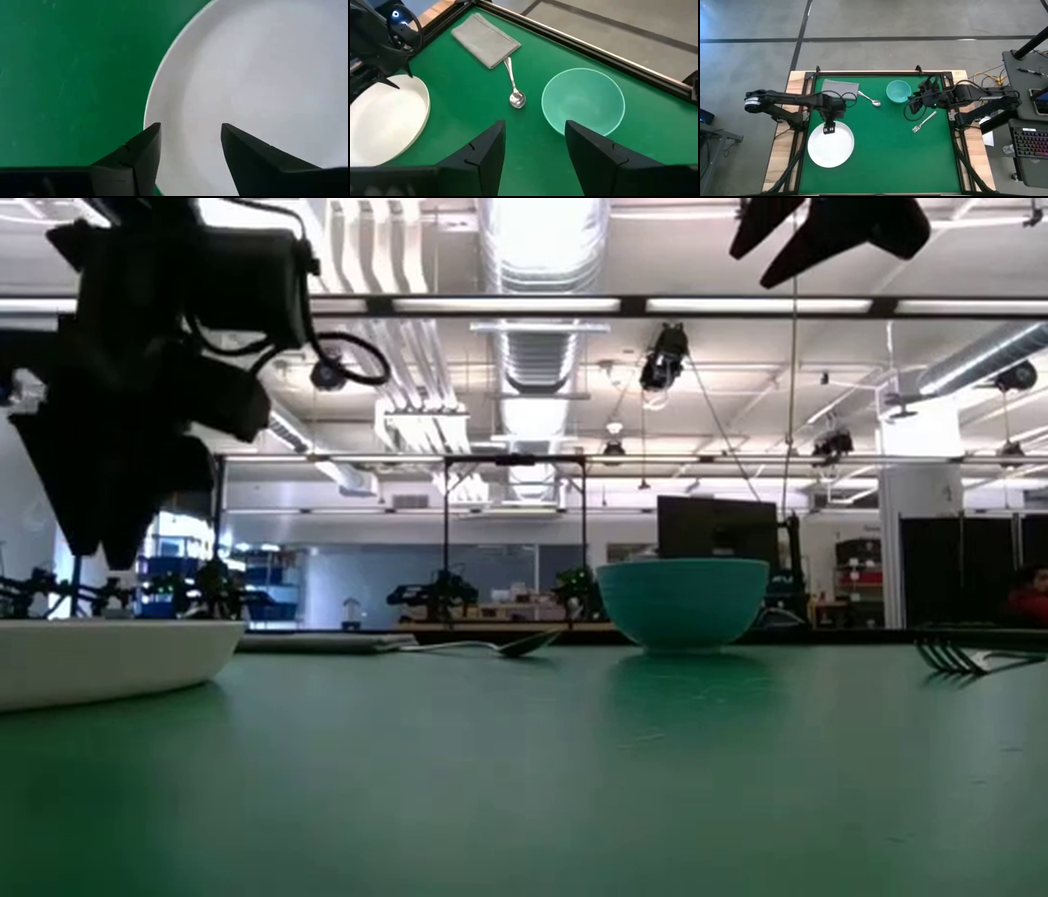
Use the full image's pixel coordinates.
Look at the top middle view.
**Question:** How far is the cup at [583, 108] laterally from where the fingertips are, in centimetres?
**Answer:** 11.6 centimetres right

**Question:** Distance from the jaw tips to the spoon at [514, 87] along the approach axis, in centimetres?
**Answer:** 32.2 centimetres

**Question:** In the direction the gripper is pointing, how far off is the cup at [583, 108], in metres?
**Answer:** 0.251 metres

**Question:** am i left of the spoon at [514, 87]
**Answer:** no

